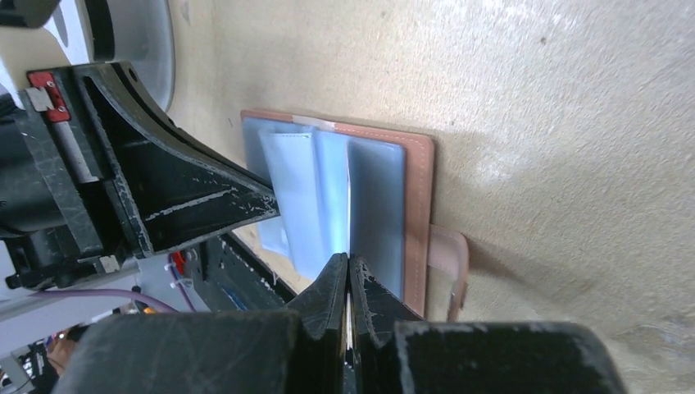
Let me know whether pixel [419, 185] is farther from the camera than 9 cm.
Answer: Yes.
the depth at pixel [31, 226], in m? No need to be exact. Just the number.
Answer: 0.18
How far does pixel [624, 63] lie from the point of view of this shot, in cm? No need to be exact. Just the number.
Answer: 10
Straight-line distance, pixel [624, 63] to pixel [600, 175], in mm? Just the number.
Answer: 33
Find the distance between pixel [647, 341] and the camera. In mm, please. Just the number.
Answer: 115
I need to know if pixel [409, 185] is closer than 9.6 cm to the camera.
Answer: No.
